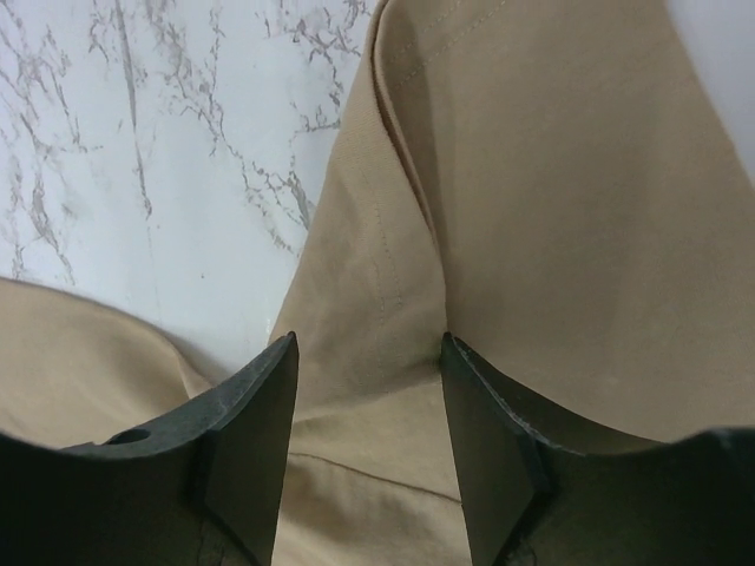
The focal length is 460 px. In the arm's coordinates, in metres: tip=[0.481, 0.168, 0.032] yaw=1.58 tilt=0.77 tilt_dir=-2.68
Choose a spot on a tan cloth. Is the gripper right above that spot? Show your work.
Tan cloth: at (538, 195)
Spot straight below the gripper: (382, 338)
Error right in the image ~ 0.048 m
Error up in the image ~ 0.048 m
Image right, in the arm's axes = (cos(yaw), sin(yaw)) = (cos(1.58), sin(1.58)) = (-0.009, 1.000)
Image up, in the arm's axes = (-sin(yaw), cos(yaw)) = (-1.000, -0.009)
Move = error right * image right + error up * image up = 0.048 * (-0.009, 1.000) + 0.048 * (-1.000, -0.009) = (-0.048, 0.048) m
New position = tip + move = (0.481, 0.168) + (-0.048, 0.048) = (0.433, 0.216) m
Length of the move = sqrt((-0.048)**2 + 0.048**2) = 0.068 m
Lined up (within 0.02 m)? 0.068 >= 0.02, so no
